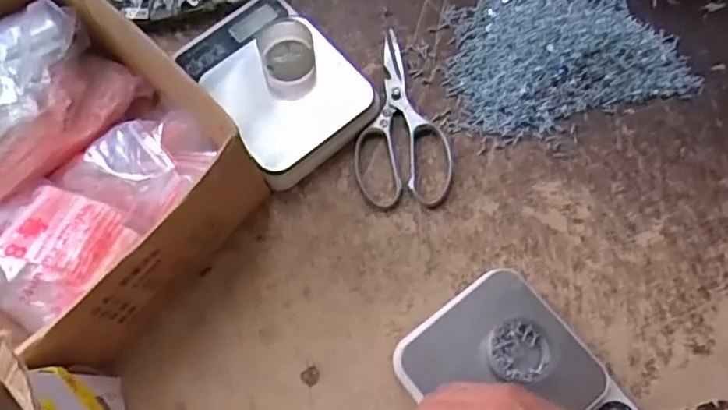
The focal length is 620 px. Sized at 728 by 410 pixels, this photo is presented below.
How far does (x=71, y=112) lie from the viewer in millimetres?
586

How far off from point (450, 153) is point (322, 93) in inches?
5.74

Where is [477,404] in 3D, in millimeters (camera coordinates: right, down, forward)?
(75, 132, 409)

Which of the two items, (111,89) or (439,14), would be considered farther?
(439,14)

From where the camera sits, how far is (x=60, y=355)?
18.60 inches

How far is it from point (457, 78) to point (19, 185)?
0.45 metres

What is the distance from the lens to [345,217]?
617 millimetres

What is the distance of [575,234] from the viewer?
604 mm

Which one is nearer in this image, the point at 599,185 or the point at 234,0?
the point at 599,185

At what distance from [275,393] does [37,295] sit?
0.718 feet

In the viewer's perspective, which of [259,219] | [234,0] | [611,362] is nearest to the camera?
[611,362]

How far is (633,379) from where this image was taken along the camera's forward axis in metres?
0.55

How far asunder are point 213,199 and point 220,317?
0.12 metres

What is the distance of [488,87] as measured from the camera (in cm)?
65.3

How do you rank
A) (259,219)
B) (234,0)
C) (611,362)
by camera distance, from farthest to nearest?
(234,0), (259,219), (611,362)

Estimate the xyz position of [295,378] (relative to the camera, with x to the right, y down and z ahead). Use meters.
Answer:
(-0.062, 0.158, 0.562)

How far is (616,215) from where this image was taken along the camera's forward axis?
1.999 ft

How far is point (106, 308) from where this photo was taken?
492 millimetres

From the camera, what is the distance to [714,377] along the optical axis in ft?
1.83

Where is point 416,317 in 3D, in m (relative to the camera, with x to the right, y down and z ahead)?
(0.049, 0.105, 0.577)

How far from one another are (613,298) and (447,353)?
0.579 feet

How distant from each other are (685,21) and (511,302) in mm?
406
